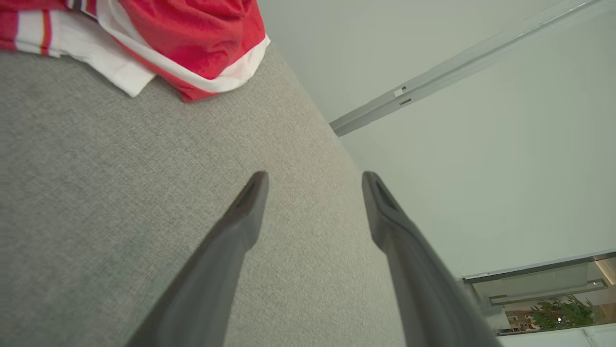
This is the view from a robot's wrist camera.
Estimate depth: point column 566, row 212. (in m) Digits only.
0.813
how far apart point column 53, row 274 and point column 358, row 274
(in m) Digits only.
0.282
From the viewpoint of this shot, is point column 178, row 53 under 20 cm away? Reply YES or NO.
YES
